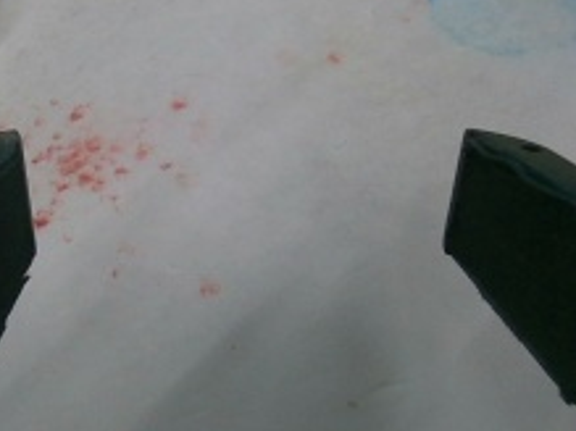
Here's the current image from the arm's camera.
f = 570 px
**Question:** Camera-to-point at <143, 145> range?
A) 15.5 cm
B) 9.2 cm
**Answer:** A

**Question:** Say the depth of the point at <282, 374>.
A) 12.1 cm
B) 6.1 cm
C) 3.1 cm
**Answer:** A

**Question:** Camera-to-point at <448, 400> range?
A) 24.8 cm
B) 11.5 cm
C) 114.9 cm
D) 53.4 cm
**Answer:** B

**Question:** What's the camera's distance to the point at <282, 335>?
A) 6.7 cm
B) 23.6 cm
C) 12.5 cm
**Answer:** C

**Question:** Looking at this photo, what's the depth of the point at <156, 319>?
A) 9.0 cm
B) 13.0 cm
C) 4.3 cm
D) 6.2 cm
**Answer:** B

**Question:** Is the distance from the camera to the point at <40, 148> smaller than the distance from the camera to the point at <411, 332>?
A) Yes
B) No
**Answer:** B

